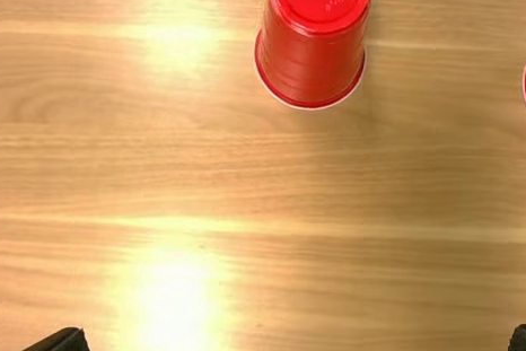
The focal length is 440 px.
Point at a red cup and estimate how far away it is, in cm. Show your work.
Location: (309, 56)
Endpoints: (263, 19), (364, 27)
Size in pixels = sqrt((364 - 263)^2 + (27 - 19)^2) = 101 px
Real size: about 6.7 cm
Depth = focal length * real size / size in pixels = 440 * 6.7 / 101 = 29.2 cm
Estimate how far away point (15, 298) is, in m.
0.362
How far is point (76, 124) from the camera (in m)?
0.371
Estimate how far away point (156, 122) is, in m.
0.374
